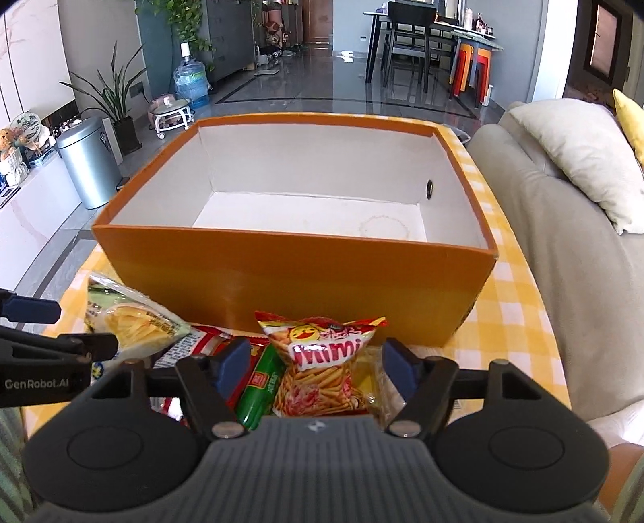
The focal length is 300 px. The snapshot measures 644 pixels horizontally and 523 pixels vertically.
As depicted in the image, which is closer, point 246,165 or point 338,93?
point 246,165

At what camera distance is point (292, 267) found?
0.189m

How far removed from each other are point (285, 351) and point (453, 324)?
0.130 meters

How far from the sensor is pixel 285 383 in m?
0.203

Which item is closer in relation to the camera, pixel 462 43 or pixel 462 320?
pixel 462 320

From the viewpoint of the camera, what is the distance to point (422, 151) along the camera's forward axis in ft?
1.056

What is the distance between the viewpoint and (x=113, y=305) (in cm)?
20.7

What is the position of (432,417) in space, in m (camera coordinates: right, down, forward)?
(0.027, 0.034, 0.061)

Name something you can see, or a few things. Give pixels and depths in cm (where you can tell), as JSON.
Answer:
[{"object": "Mimi stick snack bag", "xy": [322, 362], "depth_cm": 17.6}, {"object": "green sausage stick", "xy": [257, 386], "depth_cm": 20.5}, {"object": "clear wrapped snack", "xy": [378, 374]}]

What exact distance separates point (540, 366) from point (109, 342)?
1.151ft

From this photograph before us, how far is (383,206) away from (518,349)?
0.239 m

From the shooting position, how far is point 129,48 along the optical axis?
1386mm

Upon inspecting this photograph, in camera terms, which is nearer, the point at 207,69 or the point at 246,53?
the point at 207,69

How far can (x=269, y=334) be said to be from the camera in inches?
7.38

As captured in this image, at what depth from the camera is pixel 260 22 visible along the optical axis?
3.121 meters

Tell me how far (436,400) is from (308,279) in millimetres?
136

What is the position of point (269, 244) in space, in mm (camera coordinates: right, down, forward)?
(-28, -16, 177)

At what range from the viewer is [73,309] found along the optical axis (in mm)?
268
